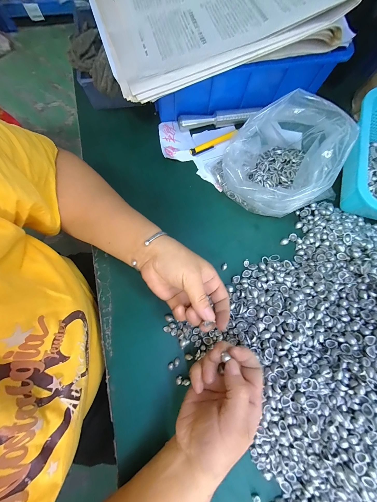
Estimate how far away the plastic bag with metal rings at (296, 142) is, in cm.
27.8
